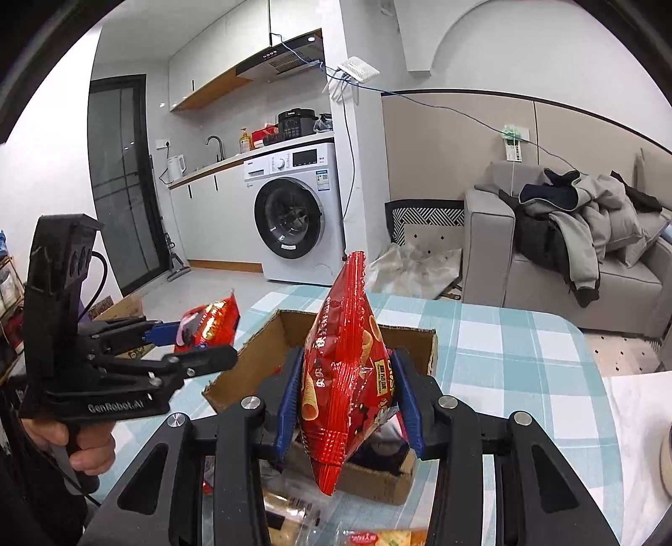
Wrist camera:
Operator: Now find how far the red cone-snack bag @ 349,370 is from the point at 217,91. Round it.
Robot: Roughly 3.1 meters in a straight line.
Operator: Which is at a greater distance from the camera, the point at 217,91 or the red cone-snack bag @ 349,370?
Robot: The point at 217,91 is farther.
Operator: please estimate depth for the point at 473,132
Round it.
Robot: 1.6 meters or so.
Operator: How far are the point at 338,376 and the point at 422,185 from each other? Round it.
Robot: ~2.2 meters
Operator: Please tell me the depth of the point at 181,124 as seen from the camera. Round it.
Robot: Its depth is about 2.1 meters.
